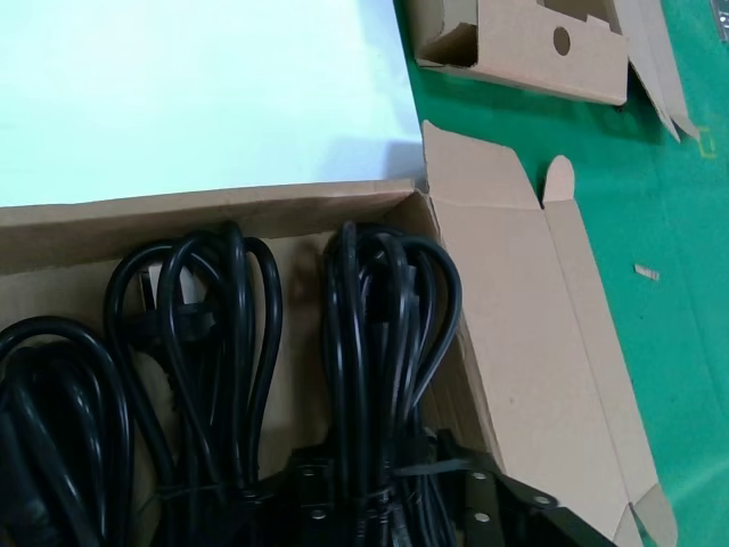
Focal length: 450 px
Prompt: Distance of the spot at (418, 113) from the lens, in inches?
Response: around 11.9 in

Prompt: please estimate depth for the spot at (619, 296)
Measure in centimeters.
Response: around 38.2 cm

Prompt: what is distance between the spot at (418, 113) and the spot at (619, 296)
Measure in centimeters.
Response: around 23.6 cm

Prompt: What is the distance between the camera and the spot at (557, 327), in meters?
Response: around 0.309 m

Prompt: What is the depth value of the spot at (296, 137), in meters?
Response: around 0.245 m

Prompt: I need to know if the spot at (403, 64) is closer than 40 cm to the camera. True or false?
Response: true

